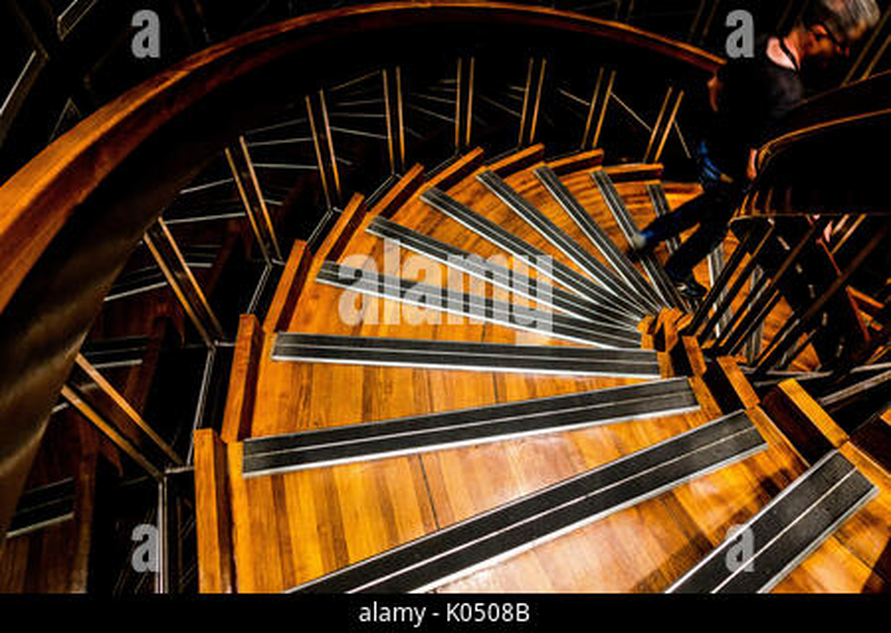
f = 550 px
> From pixel (858, 509), how far is the black anti-slip strip on step seen at (547, 511)?
A: 24 inches
B: 51 inches
A
> Quick one: how much further out is pixel (812, 268) than pixel (858, 509)?
A: 21 inches
B: 14 inches
A
> What's the z-distance of the black anti-slip strip on step seen at (547, 511) from the camera?
A: 44 inches
B: 62 inches
C: 89 inches
D: 31 inches
A
> What's the distance to pixel (2, 497) from the camera position?
A: 23 inches
B: 47 inches
A
> how far is it pixel (2, 497) to pixel (812, 268)
A: 163 inches
B: 76 inches
B
